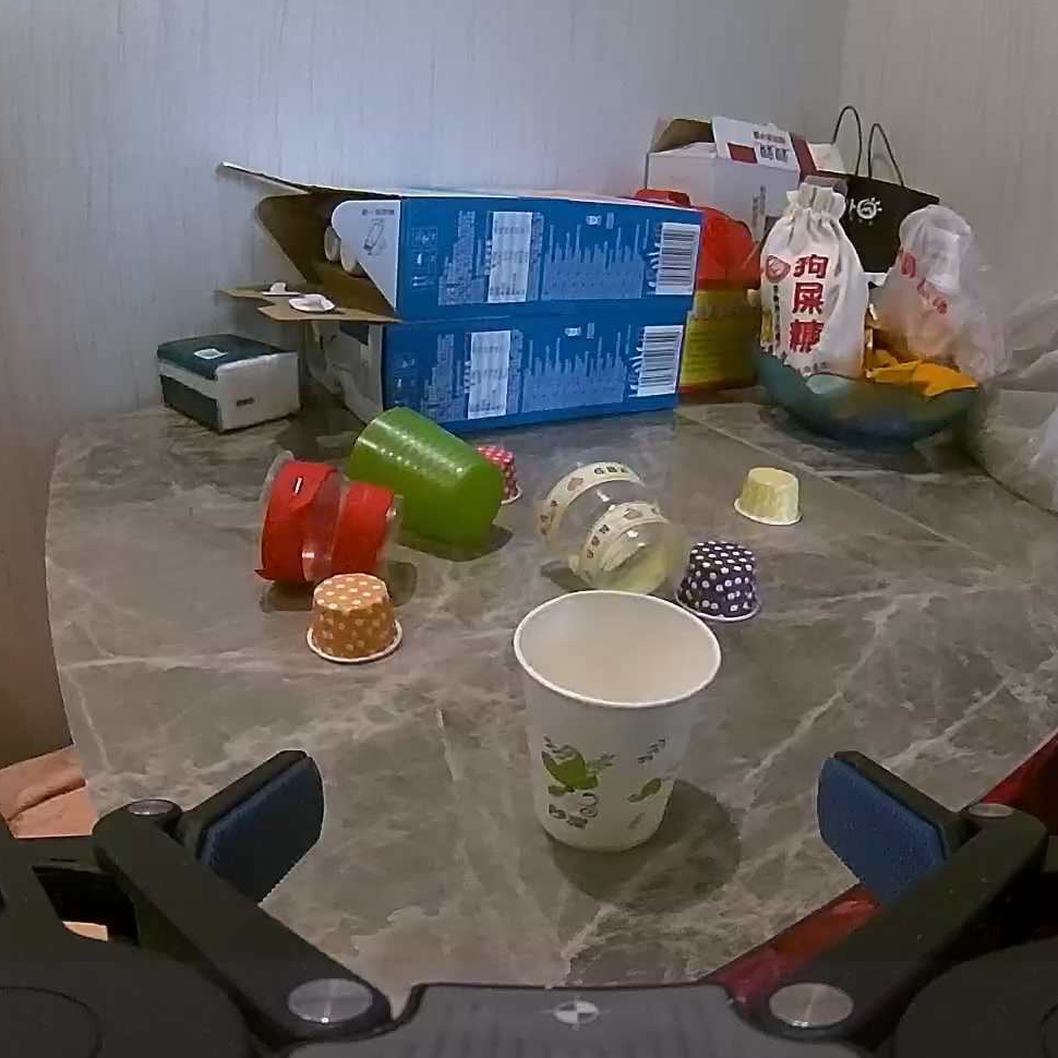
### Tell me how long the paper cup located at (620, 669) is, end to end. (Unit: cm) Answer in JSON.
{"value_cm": 9.5}

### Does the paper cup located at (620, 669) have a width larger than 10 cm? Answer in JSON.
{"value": false}

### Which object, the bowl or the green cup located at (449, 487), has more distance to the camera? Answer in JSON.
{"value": "bowl"}

